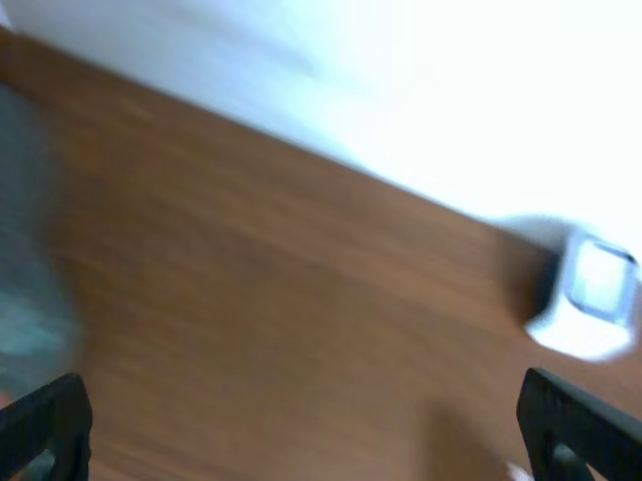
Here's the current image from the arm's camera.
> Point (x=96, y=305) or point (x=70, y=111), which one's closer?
Point (x=96, y=305), it seems.
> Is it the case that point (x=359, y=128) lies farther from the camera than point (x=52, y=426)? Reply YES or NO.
YES.
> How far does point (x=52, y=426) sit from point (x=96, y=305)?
Roughly 0.403 meters in a straight line.
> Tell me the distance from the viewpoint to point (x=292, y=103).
Around 0.523 meters.
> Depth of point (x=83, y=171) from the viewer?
I'd say 0.501 meters.
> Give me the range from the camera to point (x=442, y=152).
Point (x=442, y=152) sits about 0.516 meters away.
